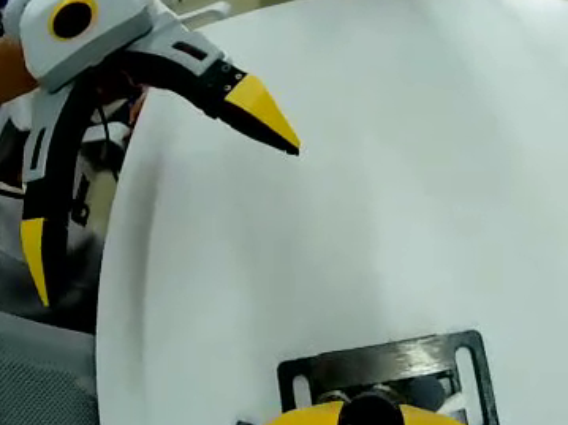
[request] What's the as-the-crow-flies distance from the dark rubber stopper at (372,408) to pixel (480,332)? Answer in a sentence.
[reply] The distance is about 12.3 centimetres.
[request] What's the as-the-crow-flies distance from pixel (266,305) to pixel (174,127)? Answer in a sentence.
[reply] The distance is about 24.0 centimetres.
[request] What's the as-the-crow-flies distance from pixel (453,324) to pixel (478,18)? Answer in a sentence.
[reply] The distance is about 41.8 centimetres.
